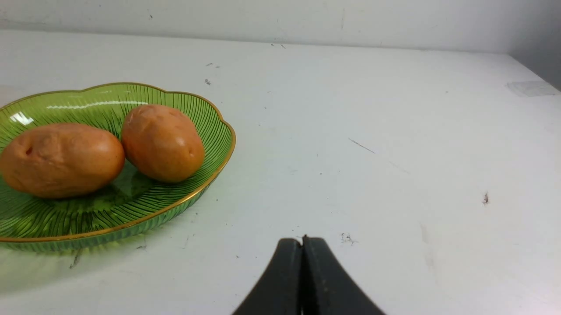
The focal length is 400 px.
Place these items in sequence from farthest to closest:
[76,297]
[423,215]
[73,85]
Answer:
[73,85] → [423,215] → [76,297]

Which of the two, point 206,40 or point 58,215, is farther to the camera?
point 206,40

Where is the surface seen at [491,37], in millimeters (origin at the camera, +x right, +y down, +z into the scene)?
(375, -236, 740)

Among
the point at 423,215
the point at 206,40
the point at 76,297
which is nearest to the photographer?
the point at 76,297

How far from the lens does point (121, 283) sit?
28.8 cm

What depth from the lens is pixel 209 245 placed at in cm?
32.3

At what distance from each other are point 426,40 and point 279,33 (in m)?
0.273

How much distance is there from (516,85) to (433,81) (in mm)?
129

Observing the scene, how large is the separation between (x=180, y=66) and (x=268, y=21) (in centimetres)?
19.0

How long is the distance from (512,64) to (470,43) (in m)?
0.085

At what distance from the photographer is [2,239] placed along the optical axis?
255mm

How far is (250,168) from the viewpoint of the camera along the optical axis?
0.414m

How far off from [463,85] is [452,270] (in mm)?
392

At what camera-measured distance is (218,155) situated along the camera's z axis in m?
0.375

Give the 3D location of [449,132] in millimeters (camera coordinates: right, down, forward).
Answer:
(200, -40, 498)

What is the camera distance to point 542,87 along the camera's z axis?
626 mm

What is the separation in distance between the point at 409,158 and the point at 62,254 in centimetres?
34.6

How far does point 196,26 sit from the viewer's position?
718mm

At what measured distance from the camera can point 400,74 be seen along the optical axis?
2.130ft

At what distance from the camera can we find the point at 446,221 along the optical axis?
1.189ft

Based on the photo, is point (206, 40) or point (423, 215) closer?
point (423, 215)

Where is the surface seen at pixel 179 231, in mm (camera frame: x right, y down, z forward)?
(-91, 56, 333)

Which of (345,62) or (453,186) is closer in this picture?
(453,186)
